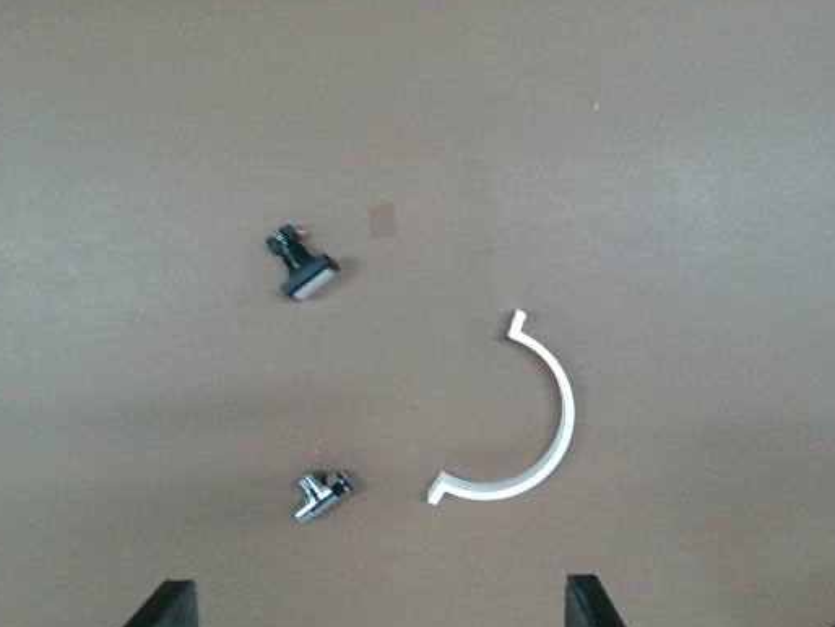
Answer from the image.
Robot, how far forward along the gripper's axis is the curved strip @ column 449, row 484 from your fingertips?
approx. 40.8 cm
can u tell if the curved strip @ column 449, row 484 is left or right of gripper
right
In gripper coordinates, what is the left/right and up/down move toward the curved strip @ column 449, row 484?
right 3.2 cm, down 9.3 cm
